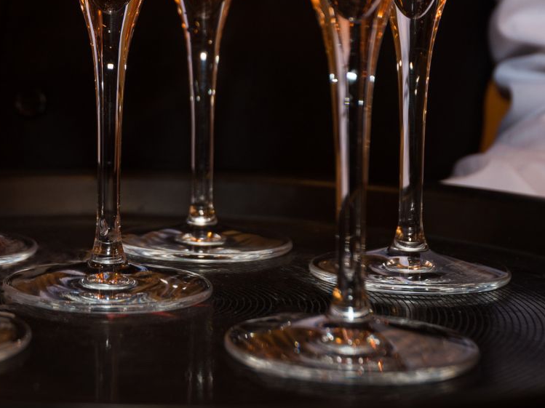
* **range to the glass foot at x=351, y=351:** 0.613 m
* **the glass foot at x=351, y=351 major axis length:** 0.073 m
